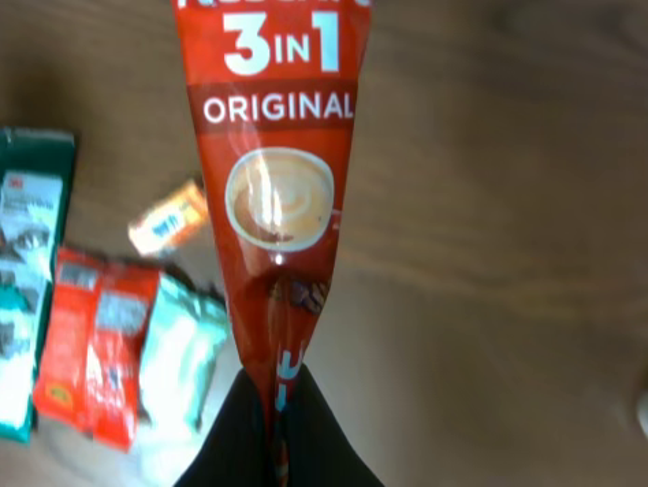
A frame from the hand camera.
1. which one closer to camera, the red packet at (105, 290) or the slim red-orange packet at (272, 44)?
The slim red-orange packet.
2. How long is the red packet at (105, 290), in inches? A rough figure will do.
Approx. 6 inches.
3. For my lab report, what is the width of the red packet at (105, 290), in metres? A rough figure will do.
Approx. 0.09 metres.
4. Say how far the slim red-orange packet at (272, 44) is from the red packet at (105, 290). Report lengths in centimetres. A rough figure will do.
Approx. 37 centimetres.
